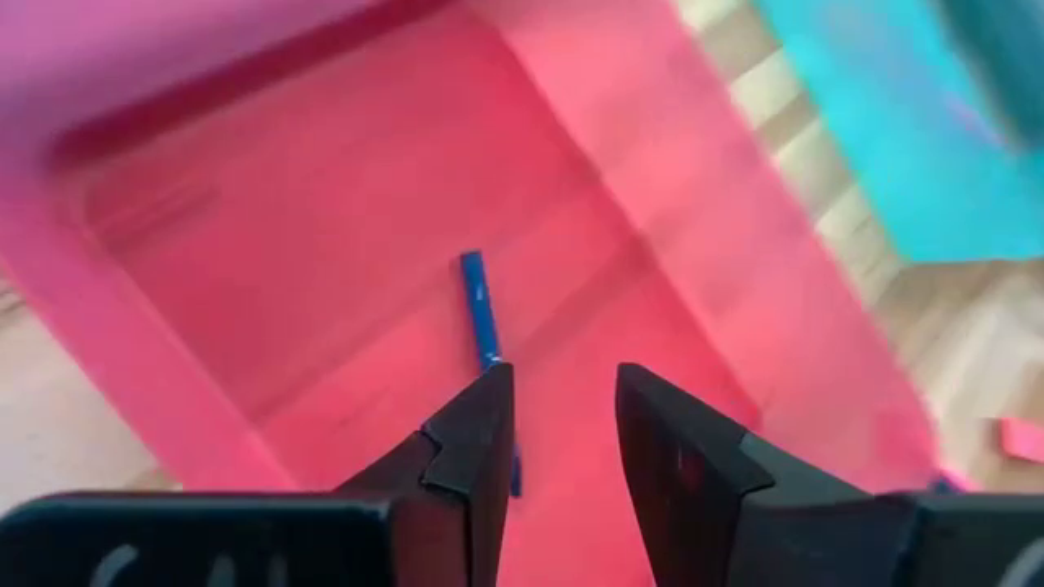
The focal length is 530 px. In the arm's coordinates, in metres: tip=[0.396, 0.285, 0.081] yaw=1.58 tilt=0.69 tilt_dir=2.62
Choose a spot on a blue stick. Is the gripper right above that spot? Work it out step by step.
Blue stick: pixel (483, 325)
Going straight down, the gripper lands at: (457, 404)
Error right in the picture ≈ 0.008 m
Error up in the picture ≈ 0.029 m
Picture right, in the arm's axes = (cos(yaw), sin(yaw)) = (cos(1.58), sin(1.58)) = (-0.009, 1.000)
Picture up, in the arm's axes = (-sin(yaw), cos(yaw)) = (-1.000, -0.009)
Move = error right * picture right + error up * picture up = 0.008 * (-0.009, 1.000) + 0.029 * (-1.000, -0.009) = (-0.029, 0.008) m
New position = tip + move = (0.396, 0.285) + (-0.029, 0.008) = (0.367, 0.293) m
Length of the move = sqrt((-0.029)^2 + 0.008^2) = 0.030 m
Lined up (within 0.02 m)? 0.030 >= 0.02, so no
